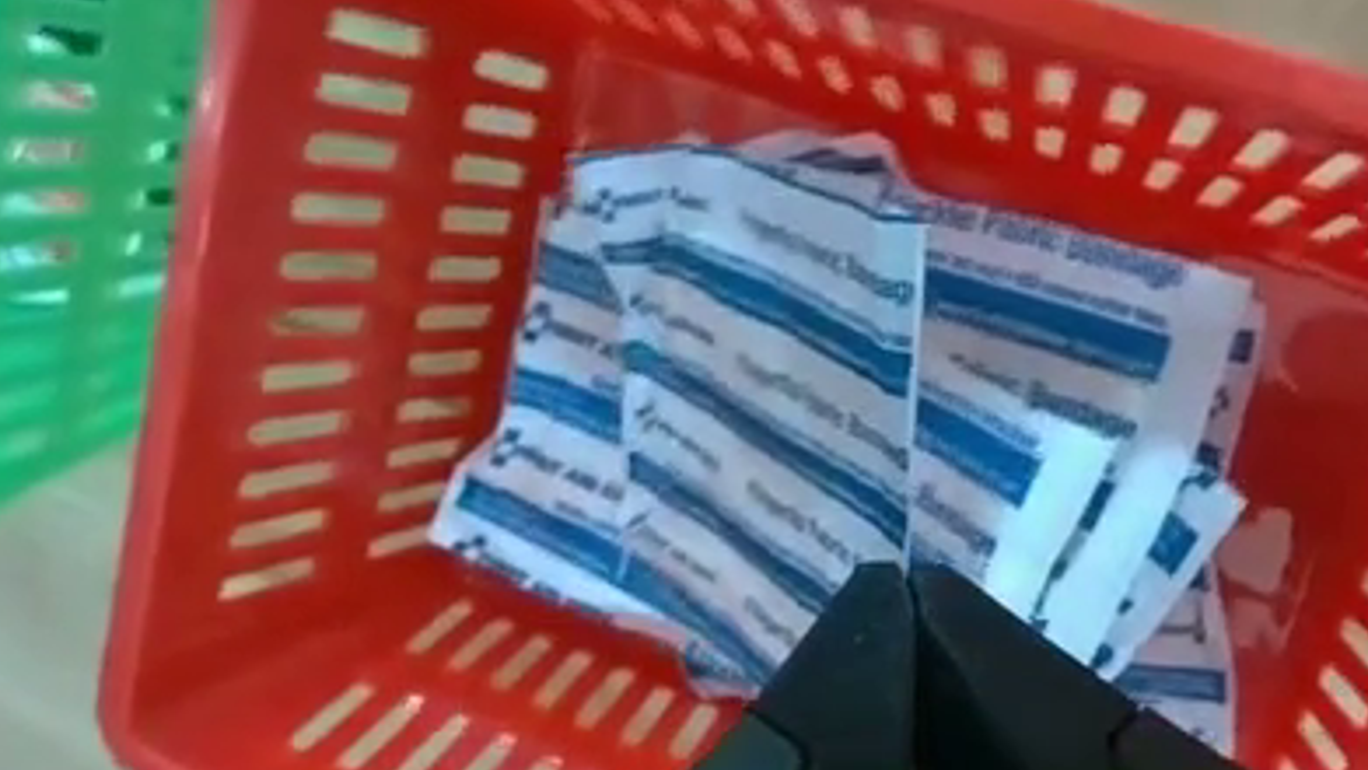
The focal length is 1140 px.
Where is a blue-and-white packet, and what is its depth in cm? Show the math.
Position in the image: (1009, 467)
Endpoints: (917, 452), (1069, 530)
Size in the image = √((1069 − 917)² + (530 − 452)²) = 171 px
Physical size ≈ 2.1 cm
Distance from the camera = focal length × physical size ÷ size in the image = 1140 × 2.1 ÷ 171 = 14.0 cm
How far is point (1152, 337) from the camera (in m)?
0.130
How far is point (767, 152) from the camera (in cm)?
14.9
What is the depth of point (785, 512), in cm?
15.0
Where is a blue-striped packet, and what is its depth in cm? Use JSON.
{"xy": [774, 267], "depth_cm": 14.4}
